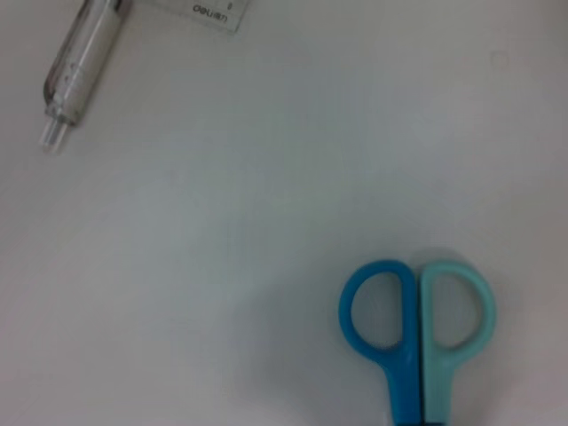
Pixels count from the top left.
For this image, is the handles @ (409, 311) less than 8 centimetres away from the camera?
No.
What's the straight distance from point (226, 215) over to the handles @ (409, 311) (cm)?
7.1
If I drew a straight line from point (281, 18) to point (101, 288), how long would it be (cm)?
11.6
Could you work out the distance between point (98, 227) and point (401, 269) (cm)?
10.6
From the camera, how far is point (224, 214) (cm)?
19.1
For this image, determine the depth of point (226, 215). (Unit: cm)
19.1
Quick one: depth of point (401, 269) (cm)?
18.4
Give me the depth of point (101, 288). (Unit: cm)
18.8
